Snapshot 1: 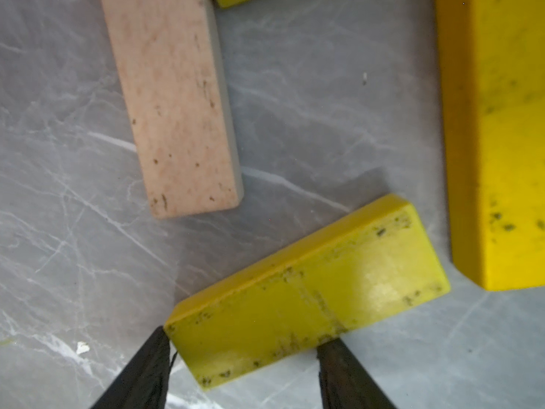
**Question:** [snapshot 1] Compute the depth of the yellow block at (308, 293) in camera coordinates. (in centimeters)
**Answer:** Around 8.2 cm.

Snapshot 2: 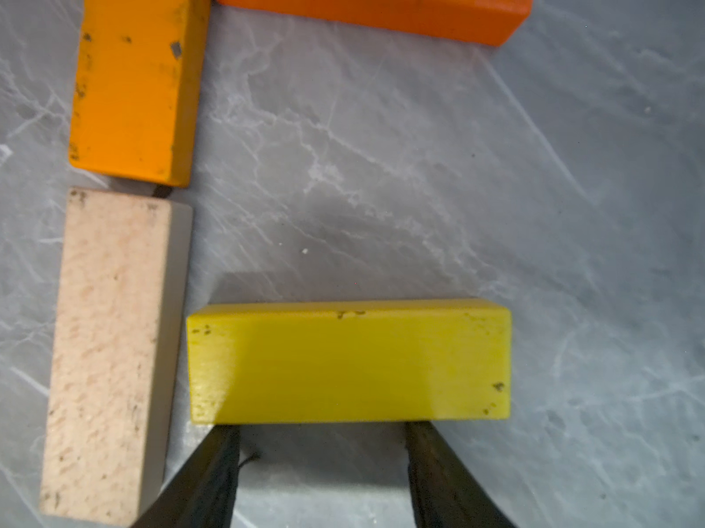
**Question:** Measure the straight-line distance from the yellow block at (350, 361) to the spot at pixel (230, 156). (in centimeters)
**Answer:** Just about 7.0 cm.

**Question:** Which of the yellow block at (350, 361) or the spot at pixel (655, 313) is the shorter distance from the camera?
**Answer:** Going with the yellow block at (350, 361).

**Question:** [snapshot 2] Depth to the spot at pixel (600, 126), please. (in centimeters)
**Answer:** It's roughly 10.3 cm from the lens.

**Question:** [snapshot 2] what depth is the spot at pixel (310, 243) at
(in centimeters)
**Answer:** Looks like 9.6 cm.

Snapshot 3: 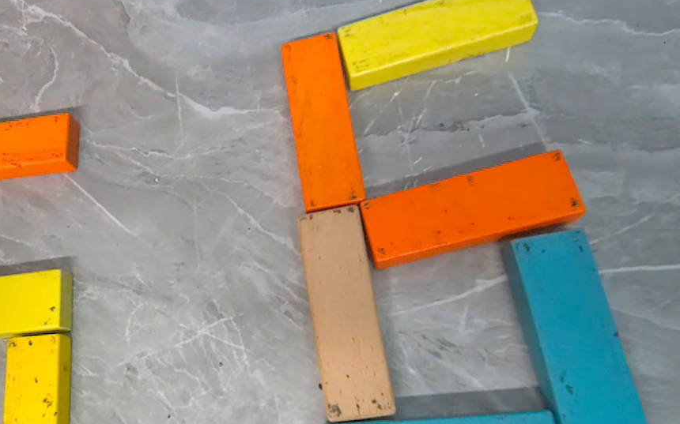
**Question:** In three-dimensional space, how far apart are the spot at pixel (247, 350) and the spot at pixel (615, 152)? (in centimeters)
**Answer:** Somewhere around 19.3 cm.

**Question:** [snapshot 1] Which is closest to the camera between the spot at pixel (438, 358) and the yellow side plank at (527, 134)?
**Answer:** That's the yellow side plank at (527, 134).

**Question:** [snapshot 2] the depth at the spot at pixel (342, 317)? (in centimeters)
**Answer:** I'd estimate 8.0 cm.

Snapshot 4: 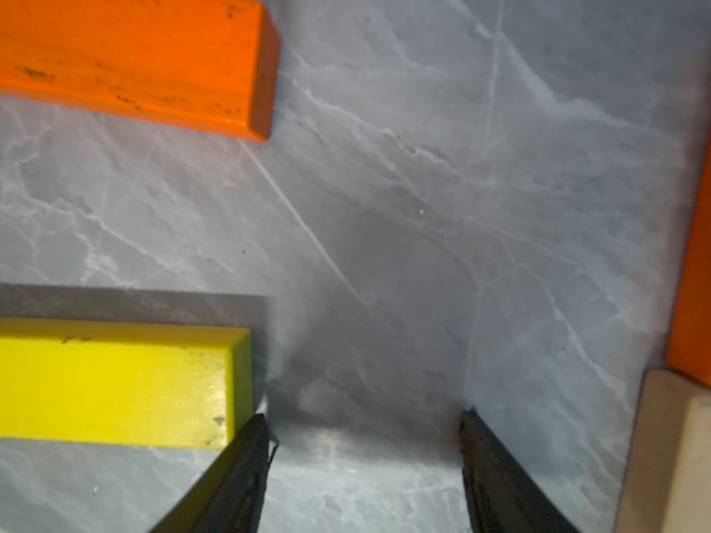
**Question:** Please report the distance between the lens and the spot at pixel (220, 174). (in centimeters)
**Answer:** 9.5 cm or so.

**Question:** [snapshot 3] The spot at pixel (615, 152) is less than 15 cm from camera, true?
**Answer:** no

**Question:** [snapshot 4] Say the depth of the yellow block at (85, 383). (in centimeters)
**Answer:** Close to 9.3 cm.

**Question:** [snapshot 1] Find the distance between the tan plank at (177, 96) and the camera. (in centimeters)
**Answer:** Close to 7.1 cm.

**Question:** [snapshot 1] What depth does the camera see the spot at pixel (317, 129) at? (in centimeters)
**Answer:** Its depth is about 8.6 cm.

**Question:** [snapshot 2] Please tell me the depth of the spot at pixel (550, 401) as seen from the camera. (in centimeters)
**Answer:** Around 10.8 cm.

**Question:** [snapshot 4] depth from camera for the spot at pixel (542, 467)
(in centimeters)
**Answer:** Approximately 9.9 cm.

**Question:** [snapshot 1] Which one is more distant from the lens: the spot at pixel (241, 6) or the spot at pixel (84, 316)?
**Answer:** The spot at pixel (84, 316) is the more distant one.

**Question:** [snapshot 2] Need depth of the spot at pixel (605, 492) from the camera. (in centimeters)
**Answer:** That's 11.2 cm.

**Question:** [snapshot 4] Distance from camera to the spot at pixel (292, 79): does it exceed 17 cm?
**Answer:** no

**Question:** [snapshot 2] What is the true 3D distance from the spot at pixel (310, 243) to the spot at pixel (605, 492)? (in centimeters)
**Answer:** Somewhere around 12.8 cm.

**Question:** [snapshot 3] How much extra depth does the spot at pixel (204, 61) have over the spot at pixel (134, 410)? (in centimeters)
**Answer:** Something like 6.4 cm.

